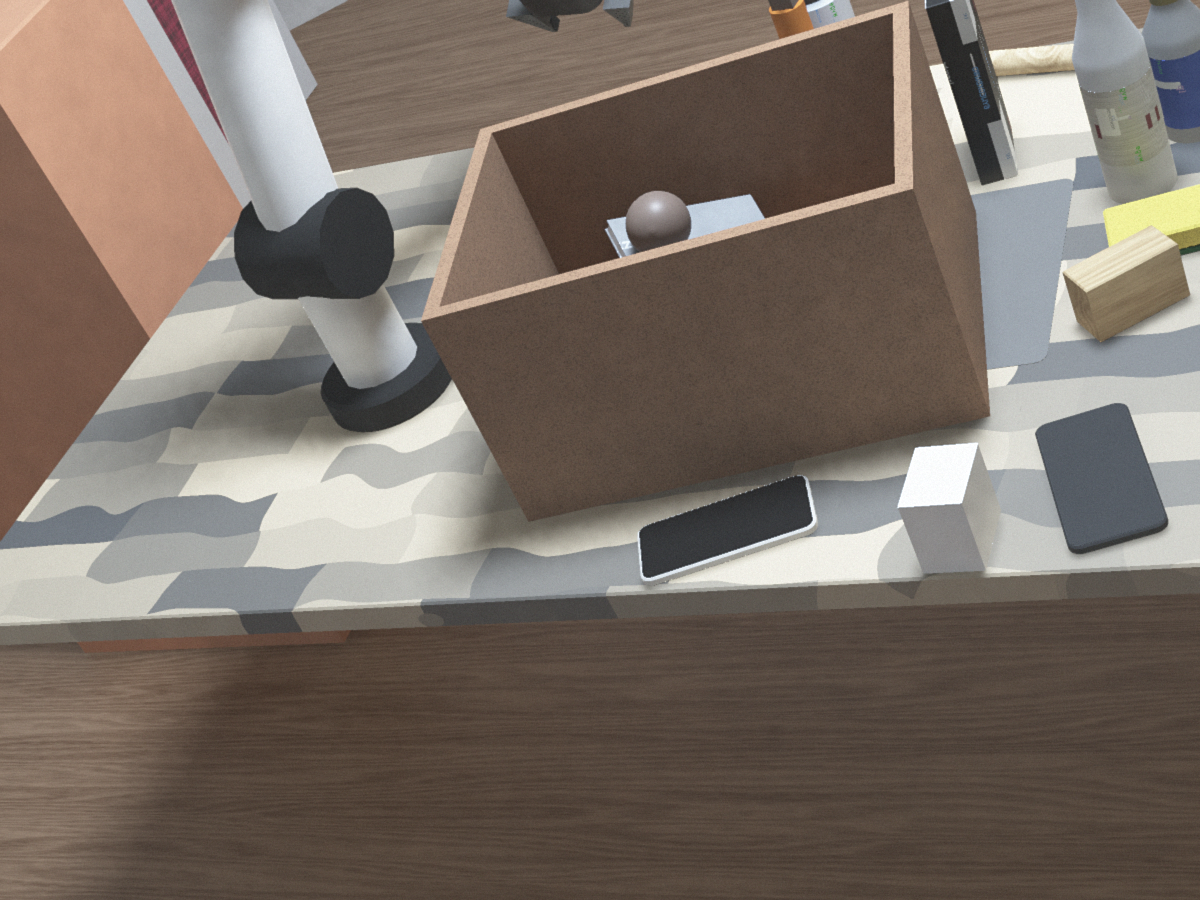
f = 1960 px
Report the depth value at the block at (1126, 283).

154 cm

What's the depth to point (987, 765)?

211 cm

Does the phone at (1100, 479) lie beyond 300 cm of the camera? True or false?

False

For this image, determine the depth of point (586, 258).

184 cm

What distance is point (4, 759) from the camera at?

281 cm

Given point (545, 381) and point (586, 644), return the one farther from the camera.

Point (586, 644)

